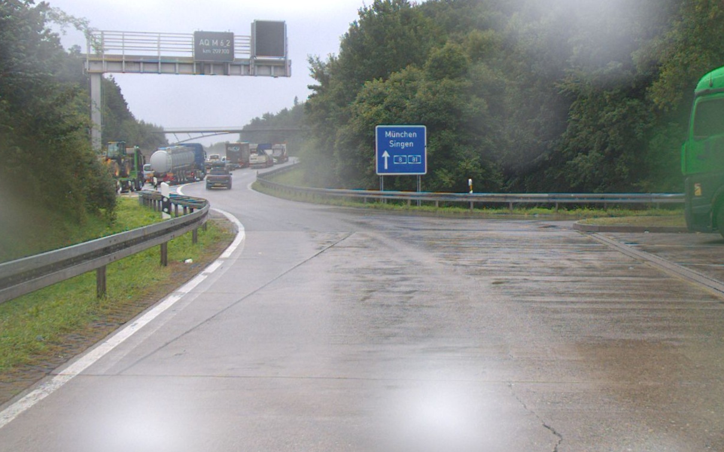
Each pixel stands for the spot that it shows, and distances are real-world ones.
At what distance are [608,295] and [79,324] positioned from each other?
615cm

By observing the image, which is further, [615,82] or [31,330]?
[615,82]

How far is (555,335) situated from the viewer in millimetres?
8967

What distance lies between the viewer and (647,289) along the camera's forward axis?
12.6 meters

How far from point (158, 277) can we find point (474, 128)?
39364mm

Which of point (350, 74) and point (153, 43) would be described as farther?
point (350, 74)

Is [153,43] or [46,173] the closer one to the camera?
[46,173]

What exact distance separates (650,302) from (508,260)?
214 inches

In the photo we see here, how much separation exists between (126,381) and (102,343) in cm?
169

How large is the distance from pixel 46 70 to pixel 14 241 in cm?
387

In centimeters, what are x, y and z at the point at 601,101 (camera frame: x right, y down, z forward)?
(1271, -627, 5033)

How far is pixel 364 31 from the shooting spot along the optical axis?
62540mm

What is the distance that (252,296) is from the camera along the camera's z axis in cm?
1192

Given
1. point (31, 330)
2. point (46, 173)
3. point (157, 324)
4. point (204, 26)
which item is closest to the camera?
point (31, 330)

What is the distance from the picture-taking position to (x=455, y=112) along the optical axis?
51.1m

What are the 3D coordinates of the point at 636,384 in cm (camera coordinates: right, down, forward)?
(198, 109, 693)

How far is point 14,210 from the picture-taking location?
20.1 m

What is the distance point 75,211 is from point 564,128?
41.6m

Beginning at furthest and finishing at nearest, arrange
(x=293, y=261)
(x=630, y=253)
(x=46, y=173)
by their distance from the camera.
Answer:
1. (x=46, y=173)
2. (x=630, y=253)
3. (x=293, y=261)

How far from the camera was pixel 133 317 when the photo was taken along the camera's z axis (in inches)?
397

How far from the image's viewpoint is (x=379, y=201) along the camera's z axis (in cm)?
4452

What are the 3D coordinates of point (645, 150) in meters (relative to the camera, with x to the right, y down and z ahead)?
(14.80, -3.74, 49.52)

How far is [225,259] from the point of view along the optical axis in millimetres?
16194
